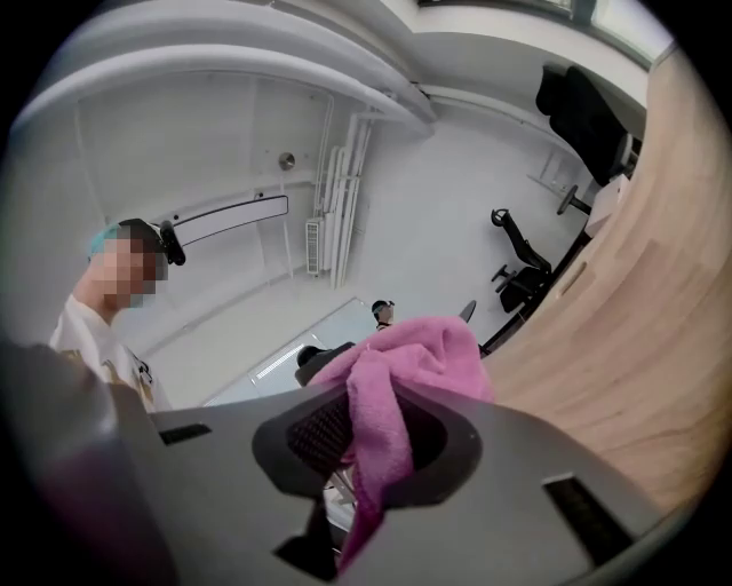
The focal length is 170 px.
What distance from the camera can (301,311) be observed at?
106.96 inches

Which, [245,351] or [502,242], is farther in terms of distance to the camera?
[245,351]

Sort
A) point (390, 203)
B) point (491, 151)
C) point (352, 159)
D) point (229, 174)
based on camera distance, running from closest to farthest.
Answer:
point (491, 151) < point (229, 174) < point (352, 159) < point (390, 203)

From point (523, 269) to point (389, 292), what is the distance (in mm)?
1984

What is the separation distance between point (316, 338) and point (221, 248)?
182.7cm

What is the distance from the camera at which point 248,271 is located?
234.0 centimetres

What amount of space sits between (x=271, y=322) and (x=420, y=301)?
91.97 inches

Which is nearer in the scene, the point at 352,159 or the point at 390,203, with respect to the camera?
the point at 352,159

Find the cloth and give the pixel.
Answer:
(379, 414)

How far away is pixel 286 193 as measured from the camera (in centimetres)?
208.0

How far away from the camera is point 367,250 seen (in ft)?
9.445

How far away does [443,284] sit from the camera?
88.33 inches

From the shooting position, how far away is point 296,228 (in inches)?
100.92

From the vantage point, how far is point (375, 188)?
7.429 feet

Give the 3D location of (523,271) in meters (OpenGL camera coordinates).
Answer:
(1.536, 0.210, -1.393)

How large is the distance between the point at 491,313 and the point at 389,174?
2.253m

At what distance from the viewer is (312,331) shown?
8.402ft

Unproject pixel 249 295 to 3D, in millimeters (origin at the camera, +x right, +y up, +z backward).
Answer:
(-2022, -53, -2568)
